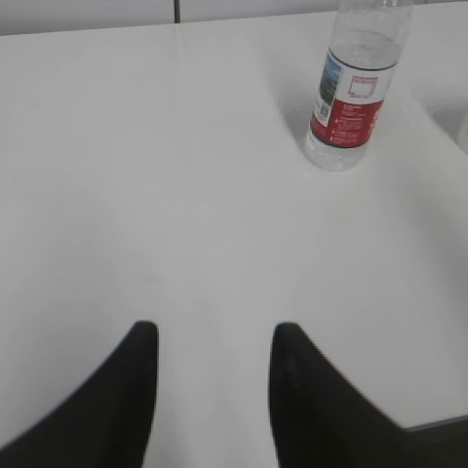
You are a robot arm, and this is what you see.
How much more forward travel do the fingers need to be level with the bottle? (Unit: cm) No need to be exact. Return JSON.
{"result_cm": 33}
Where do I need to move, side to side and up and down, to be pointing at the bottle? (Unit: cm) No need to be exact. Return JSON. Count right and down as positive.
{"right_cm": 12, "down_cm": -2}
